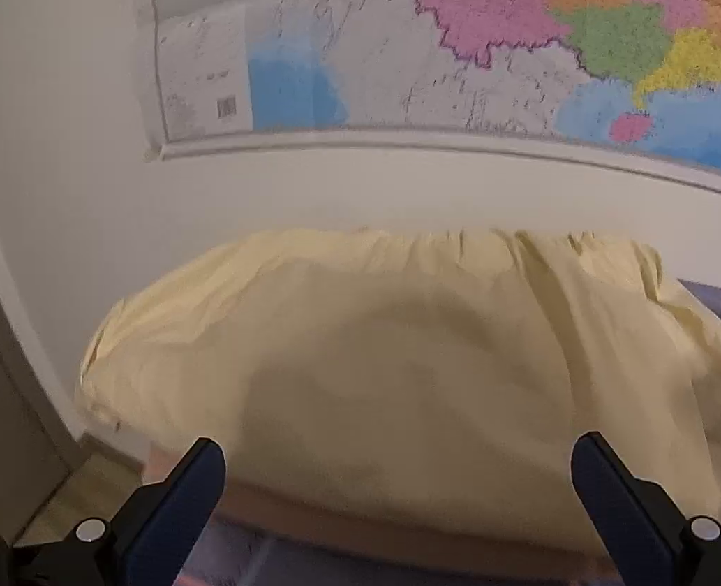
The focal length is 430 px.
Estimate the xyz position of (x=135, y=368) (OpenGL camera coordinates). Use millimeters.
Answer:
(-137, -44, -235)

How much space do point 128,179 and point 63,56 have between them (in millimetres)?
219

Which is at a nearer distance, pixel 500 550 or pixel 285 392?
pixel 500 550

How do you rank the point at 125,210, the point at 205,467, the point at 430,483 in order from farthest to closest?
the point at 125,210 > the point at 430,483 > the point at 205,467

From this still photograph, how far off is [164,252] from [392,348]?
410mm

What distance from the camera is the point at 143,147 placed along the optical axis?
439 millimetres

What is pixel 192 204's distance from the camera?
0.453 meters

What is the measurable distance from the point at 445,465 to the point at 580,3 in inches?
12.30

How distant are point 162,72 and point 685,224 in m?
0.518

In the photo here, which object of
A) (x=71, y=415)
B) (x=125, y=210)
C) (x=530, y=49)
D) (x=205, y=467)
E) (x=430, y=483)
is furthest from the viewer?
(x=71, y=415)

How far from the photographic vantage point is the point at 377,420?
177 mm

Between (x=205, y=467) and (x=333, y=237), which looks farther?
(x=333, y=237)

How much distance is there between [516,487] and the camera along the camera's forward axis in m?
0.145

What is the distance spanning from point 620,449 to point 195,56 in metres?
0.457

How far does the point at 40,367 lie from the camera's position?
824 millimetres

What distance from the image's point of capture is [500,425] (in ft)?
0.530

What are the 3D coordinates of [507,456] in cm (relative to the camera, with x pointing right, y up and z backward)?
(5.6, -6.3, -15.2)

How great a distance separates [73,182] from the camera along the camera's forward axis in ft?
1.678

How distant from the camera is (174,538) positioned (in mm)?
73

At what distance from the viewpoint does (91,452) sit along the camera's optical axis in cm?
100.8

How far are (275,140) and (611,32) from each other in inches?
11.81

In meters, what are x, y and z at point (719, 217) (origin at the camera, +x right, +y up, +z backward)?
(0.294, 0.069, -0.263)
